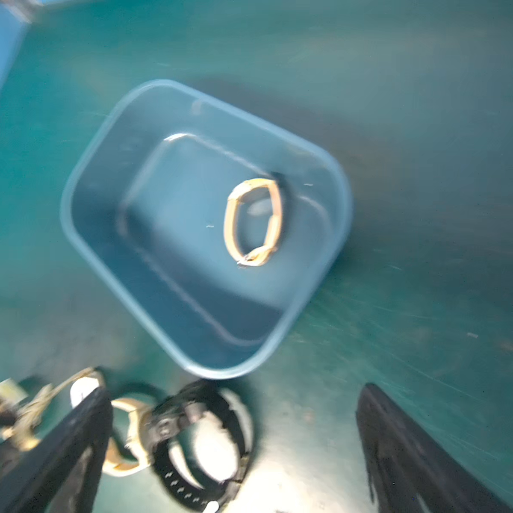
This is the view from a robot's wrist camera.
**Question:** Measure how far the storage box near column 83, row 231 is from the gripper's fingertips. Report lengths in cm.
**Answer:** 22.4 centimetres

